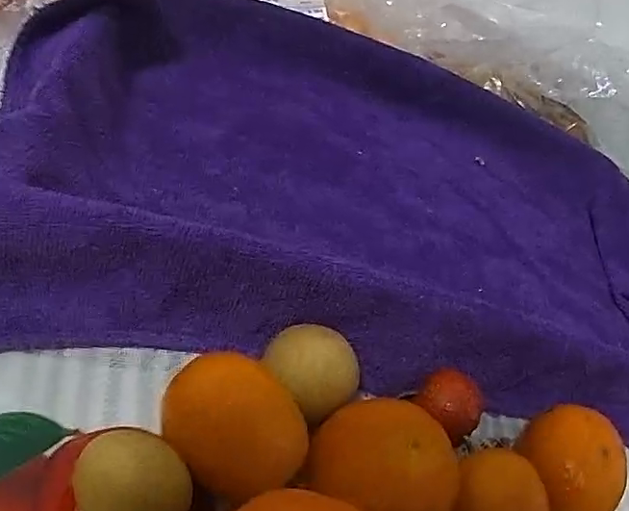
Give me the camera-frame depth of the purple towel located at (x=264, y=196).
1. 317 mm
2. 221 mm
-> 2
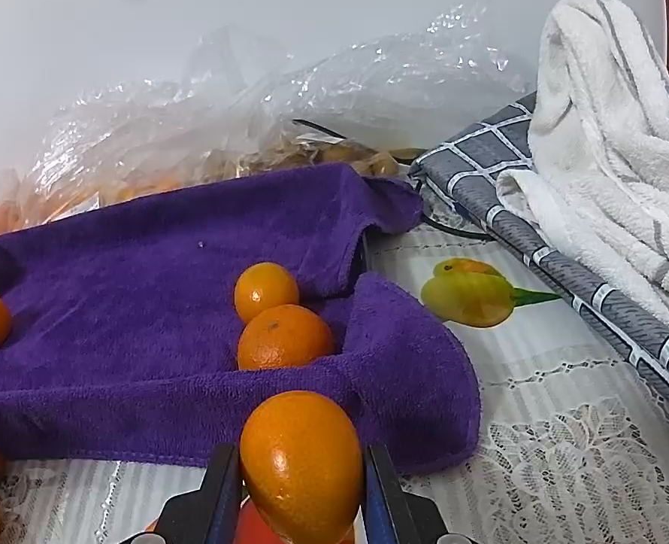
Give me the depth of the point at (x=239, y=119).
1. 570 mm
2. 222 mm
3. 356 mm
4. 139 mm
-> 3
